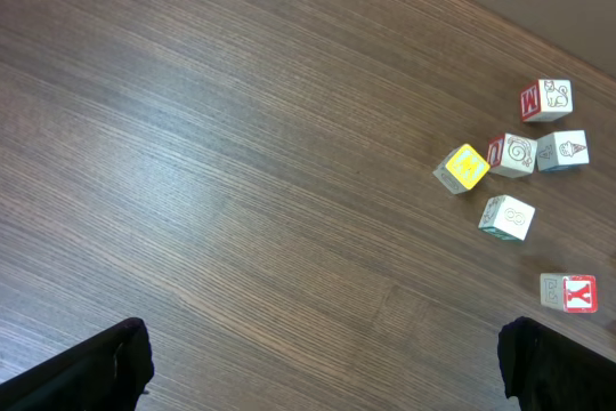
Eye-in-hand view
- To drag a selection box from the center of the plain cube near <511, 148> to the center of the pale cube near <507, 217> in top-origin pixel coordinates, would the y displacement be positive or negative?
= positive
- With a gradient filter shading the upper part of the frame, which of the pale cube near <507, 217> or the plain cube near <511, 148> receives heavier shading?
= the plain cube
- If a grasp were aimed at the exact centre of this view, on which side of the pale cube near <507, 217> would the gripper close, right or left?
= left
